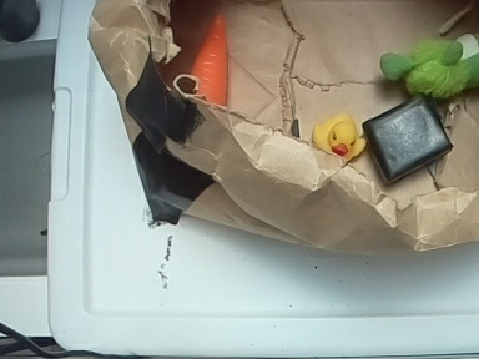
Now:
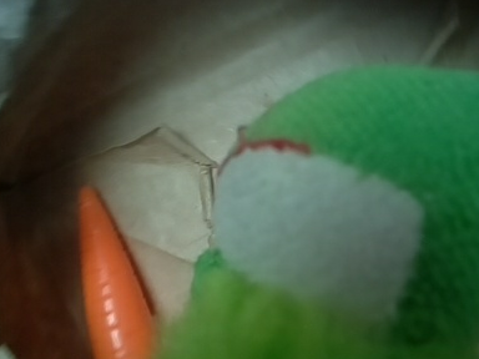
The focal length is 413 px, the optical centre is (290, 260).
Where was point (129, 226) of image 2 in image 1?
[234, 49]
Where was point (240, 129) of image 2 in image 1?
[327, 25]
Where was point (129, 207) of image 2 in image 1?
[240, 39]
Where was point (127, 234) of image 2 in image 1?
[231, 54]
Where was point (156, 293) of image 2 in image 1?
[232, 96]
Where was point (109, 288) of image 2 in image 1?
[209, 71]
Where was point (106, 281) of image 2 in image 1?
[209, 67]
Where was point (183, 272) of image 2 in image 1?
[255, 90]
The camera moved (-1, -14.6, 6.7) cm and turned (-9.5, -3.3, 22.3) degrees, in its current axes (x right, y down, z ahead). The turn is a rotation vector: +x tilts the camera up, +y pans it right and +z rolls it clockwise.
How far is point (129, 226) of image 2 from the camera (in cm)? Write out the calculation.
In image 1: (234, 49)
Lens distortion: small
Corrected for the turn = (234, 49) rotated by (9.5, 3.3, -22.3) degrees = (157, -4)
Disparity in y = -4 − 226 = -230 px
Pixels from centre = -4 − 260 = -264 px
Depth = (focal length × move down − pixels from centre × move ahead) / disparity = (413 × (-14.6) − (-264) × 6.7) / (-230) = (-6029.8 − (-1768.8)) / (-230) = -4261 / (-230) = 18.5 cm
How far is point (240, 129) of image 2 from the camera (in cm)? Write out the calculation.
In image 1: (327, 25)
Lens distortion: too large to triangulate
Estimated depth ≈ 17.6 cm
